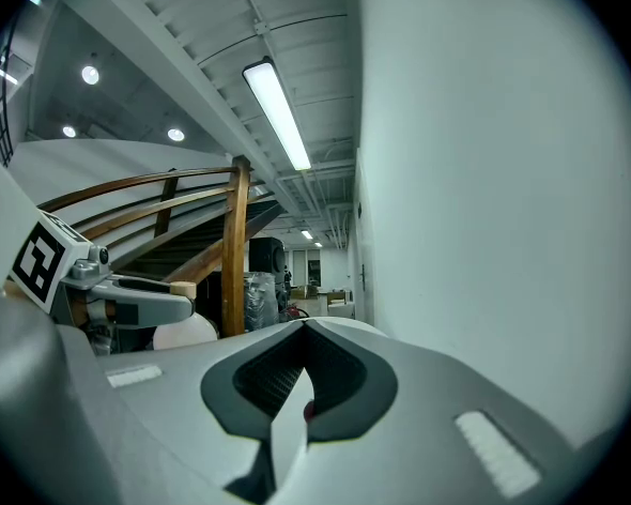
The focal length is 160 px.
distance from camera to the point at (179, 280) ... 89 centimetres.
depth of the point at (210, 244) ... 137 centimetres.
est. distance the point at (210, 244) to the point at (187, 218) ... 129 centimetres.
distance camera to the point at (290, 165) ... 198 centimetres.
